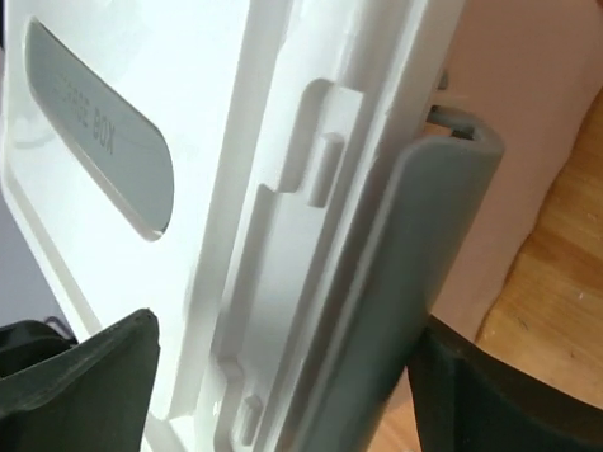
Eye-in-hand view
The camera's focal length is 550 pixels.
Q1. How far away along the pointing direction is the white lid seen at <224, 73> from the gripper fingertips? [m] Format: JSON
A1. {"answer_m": 0.03}

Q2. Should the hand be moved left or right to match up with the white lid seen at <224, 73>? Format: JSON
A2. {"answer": "left"}

